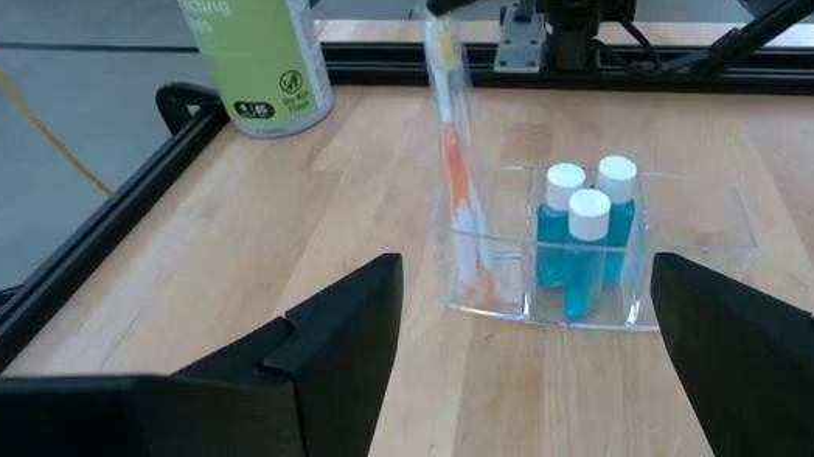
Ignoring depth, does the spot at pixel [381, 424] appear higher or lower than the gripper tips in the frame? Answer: lower
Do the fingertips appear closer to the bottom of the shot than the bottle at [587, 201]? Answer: yes
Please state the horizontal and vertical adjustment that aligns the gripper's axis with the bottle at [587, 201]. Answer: right 4.8 cm, down 4.8 cm
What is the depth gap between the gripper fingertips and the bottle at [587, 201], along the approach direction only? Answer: approx. 15.9 cm
